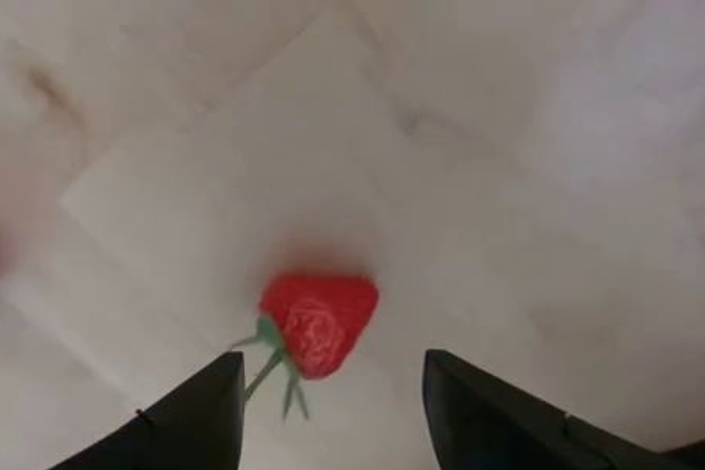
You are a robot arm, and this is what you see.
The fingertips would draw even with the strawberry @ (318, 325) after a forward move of 0.03 metres.
